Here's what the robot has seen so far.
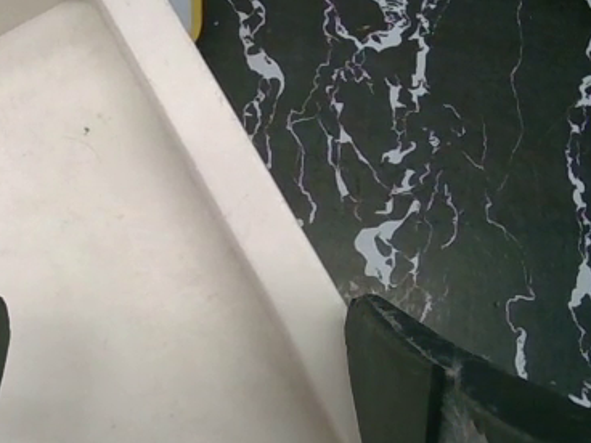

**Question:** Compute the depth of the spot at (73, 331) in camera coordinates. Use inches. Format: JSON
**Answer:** {"estimate_in": 7.4}

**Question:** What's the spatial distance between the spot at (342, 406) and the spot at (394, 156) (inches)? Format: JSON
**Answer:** {"estimate_in": 12.3}

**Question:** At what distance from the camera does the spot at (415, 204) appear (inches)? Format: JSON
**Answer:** {"estimate_in": 17.7}

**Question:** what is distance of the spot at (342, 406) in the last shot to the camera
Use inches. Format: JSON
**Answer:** {"estimate_in": 6.2}

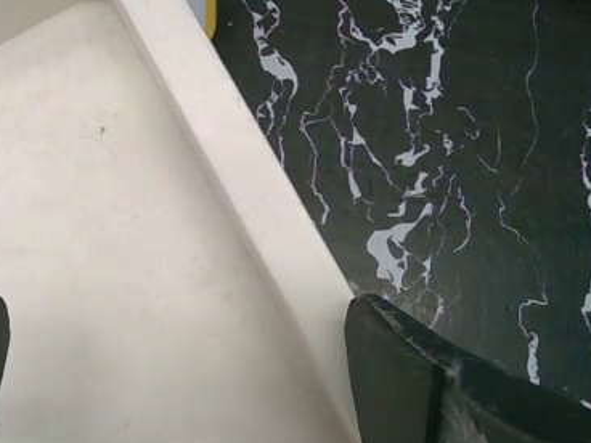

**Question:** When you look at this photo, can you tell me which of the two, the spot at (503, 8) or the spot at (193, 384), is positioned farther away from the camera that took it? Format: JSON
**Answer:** {"estimate": "spot at (503, 8)"}

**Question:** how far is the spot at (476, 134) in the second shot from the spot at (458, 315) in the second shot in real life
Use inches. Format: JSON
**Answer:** {"estimate_in": 4.5}

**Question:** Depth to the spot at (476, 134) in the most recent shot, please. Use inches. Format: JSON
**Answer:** {"estimate_in": 18.0}

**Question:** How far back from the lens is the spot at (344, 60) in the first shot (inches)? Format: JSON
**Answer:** {"estimate_in": 18.2}

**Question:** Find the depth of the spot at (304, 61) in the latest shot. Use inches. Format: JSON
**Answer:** {"estimate_in": 18.1}

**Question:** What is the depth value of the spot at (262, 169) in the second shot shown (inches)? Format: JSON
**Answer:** {"estimate_in": 6.3}

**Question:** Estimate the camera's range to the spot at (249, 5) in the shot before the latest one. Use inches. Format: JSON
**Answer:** {"estimate_in": 18.3}

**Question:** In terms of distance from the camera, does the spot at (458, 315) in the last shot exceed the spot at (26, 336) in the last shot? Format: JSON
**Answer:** {"estimate": true}

